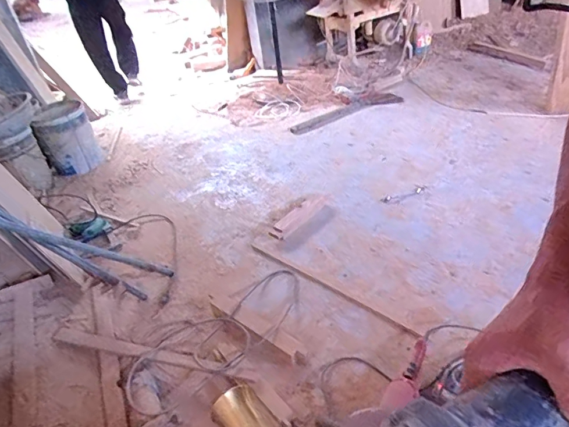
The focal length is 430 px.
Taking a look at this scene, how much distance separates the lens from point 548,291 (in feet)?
1.036

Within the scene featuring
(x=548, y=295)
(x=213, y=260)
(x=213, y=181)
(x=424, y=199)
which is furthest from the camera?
(x=213, y=181)

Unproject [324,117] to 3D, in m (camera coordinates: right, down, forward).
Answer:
(0.253, -0.607, 2.710)

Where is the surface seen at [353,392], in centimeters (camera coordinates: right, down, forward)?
(19.7, 51.0, 122.0)

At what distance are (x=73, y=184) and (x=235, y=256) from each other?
1.007 meters

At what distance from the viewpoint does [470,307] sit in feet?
4.512

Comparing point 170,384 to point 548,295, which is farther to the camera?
point 170,384

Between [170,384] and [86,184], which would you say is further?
[86,184]

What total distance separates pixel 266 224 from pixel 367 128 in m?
1.032

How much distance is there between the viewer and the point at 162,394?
4.012 feet

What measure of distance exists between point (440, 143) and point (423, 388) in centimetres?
146.2

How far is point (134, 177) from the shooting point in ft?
7.423

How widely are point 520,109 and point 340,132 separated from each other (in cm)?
107.6

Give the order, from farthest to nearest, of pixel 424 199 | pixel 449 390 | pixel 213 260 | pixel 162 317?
pixel 424 199 → pixel 213 260 → pixel 162 317 → pixel 449 390

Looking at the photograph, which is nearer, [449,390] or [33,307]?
[449,390]

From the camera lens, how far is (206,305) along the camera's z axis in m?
1.481

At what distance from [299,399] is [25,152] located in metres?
1.734

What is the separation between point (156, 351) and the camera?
1.306m

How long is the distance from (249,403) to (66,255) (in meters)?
1.229

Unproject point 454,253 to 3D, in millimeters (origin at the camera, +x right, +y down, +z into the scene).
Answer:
(635, 149, 1597)

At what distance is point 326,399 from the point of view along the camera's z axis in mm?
1202

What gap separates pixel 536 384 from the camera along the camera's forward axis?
29.3 cm

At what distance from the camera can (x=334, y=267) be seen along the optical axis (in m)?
1.628
